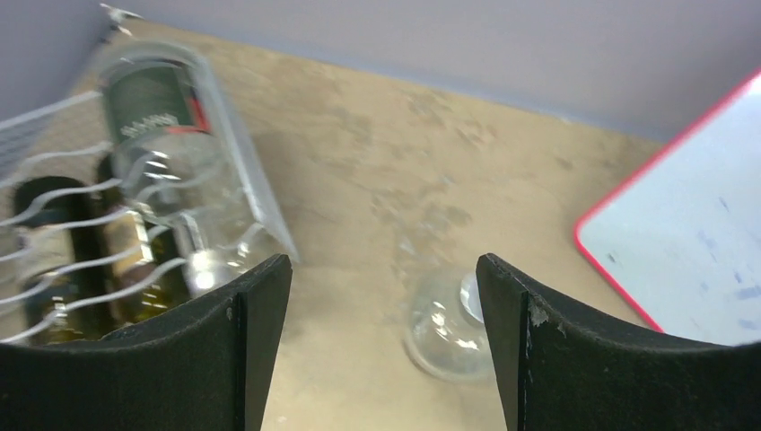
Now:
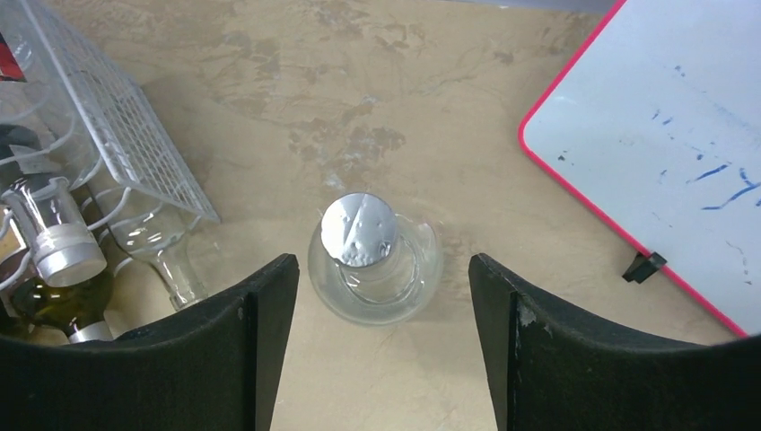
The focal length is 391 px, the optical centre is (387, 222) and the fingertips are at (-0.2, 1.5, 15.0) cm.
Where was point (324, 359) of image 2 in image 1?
[377, 406]
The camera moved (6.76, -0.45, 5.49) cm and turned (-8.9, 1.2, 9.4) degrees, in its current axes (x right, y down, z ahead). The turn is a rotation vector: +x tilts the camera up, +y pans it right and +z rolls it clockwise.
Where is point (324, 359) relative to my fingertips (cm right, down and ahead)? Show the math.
In image 1: (377, 406)
Lens distortion: small
Without the rotation = (377, 406) rotated by (8.9, -1.2, -9.4) degrees = (393, 336)
Shift in x = 393 - 324 = 69 px
Pixels from centre = 393 - 387 = 6 px
Depth = (focal length * move right - pixels from centre * move ahead) / shift = (391 * 6.76 - 6 * 5.49) / 69 = (2643.16 - 32.94) / 69 = 2610.22 / 69 = 37.8 cm
Right of the camera = (x - centre x) * depth / focal length = (324 - 387) * 37.8 / 391 = -6.1 cm
Down from the camera = (y - centre y) * depth / focal length = (359 - 222) * 37.8 / 391 = 13.2 cm
Offset = (right, down, depth) - fingertips = (-6.1, 13.2, 37.8) - (-0.2, 1.5, 15.0) = (-5.9, 11.7, 22.8) cm
If I closed now, would that point be between the fingertips? no
